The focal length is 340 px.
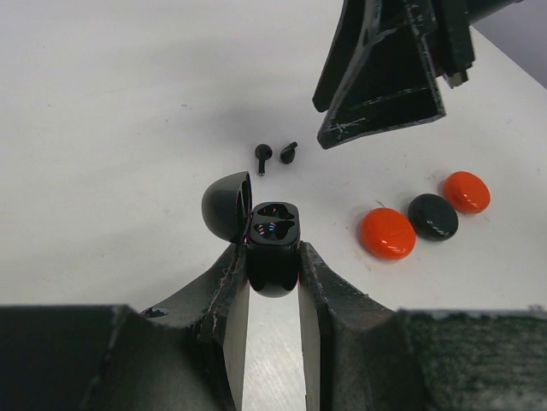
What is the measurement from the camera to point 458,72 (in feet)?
0.620

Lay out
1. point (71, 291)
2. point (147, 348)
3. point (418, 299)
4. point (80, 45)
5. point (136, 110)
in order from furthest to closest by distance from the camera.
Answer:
point (80, 45) > point (136, 110) > point (418, 299) > point (71, 291) > point (147, 348)

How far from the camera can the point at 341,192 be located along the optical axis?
0.322 m

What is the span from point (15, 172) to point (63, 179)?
32 mm

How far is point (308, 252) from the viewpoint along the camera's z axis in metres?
0.127

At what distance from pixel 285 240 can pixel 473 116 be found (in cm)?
46.2

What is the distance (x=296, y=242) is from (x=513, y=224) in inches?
13.89

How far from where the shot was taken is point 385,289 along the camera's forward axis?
27.8 cm

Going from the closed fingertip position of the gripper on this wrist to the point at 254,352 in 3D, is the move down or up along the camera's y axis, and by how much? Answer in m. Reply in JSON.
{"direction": "down", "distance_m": 0.079}

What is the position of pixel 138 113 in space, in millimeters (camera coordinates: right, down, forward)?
(-124, -88, 307)

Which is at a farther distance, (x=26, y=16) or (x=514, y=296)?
(x=26, y=16)

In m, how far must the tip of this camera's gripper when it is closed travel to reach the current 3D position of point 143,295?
0.123

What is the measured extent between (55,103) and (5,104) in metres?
0.035

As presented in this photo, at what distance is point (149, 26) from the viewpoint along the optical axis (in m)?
0.378

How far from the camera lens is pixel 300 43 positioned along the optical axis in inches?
17.43

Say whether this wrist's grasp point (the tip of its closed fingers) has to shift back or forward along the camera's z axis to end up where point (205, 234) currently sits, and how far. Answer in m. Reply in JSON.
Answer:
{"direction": "forward", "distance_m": 0.112}

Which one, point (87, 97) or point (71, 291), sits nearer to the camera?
point (71, 291)

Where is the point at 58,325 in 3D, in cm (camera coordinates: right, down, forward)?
(-2.2, 1.2, 3.3)

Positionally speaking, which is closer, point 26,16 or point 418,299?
point 418,299

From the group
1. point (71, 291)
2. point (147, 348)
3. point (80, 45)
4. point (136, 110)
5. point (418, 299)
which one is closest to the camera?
point (147, 348)

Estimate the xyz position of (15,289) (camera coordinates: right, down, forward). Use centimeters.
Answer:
(-16.1, 5.0, 20.7)

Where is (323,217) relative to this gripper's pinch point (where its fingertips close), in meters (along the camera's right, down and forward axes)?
(0.044, -0.011, 0.151)

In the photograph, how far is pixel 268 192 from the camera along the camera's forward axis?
29.9 cm

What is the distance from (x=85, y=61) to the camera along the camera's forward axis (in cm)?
32.3

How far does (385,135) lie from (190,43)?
249 mm

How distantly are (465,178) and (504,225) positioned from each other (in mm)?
69

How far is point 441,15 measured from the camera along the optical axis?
6.81 inches
